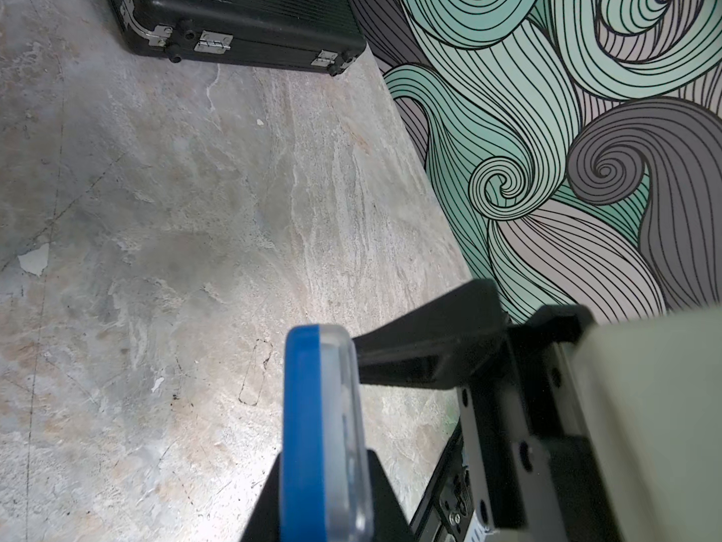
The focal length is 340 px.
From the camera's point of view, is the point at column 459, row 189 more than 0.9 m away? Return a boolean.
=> false
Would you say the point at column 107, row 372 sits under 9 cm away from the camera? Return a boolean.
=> false
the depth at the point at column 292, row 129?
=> 40.9 cm
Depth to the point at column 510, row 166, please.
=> 62.3 cm
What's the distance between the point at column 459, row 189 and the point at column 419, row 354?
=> 61.4 cm
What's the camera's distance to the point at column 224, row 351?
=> 28.4 cm
